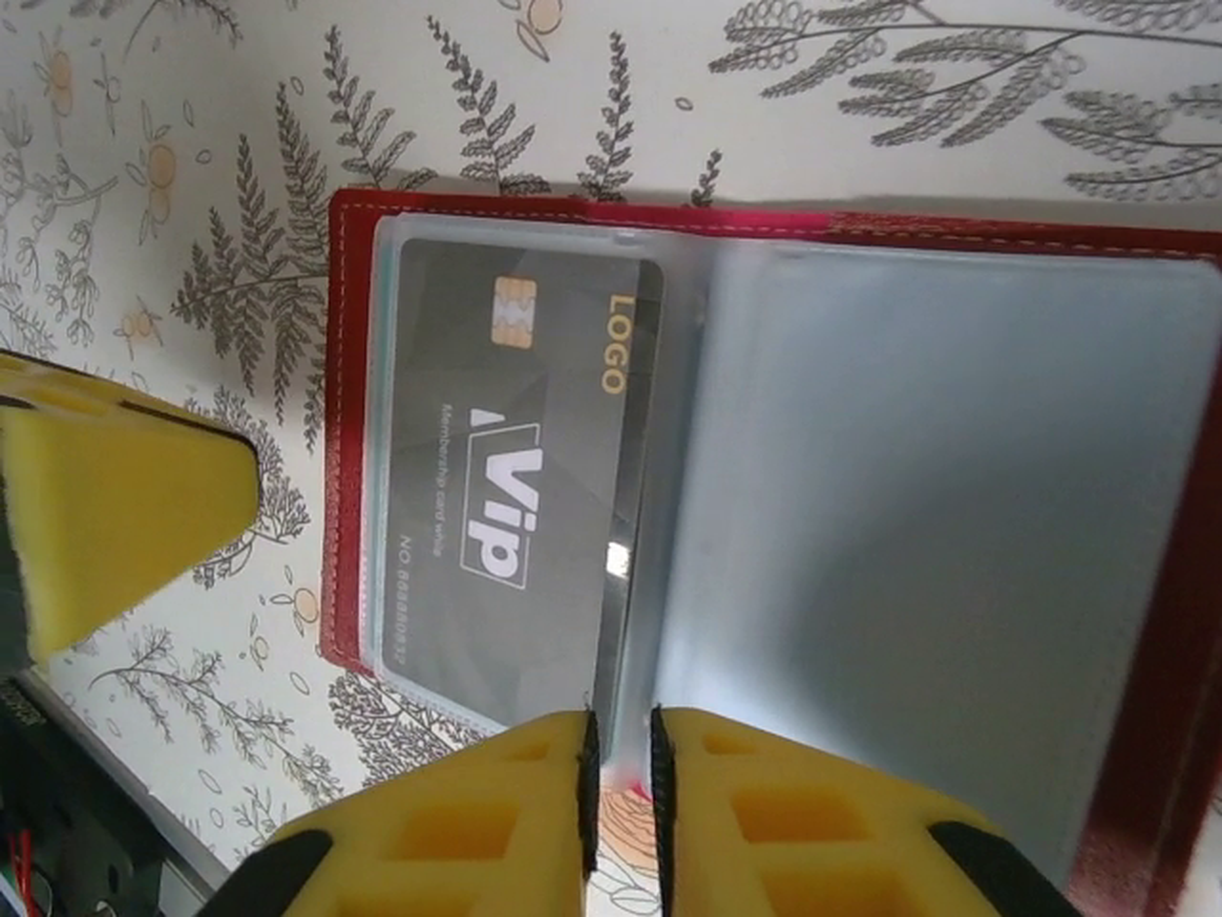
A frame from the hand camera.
Which way the red cover at (1156, 784) moves to reach the thin dark card, left or right in the image: left.
The answer for where the thin dark card is vertically in the image relative to the red cover at (1156, 784) is up.
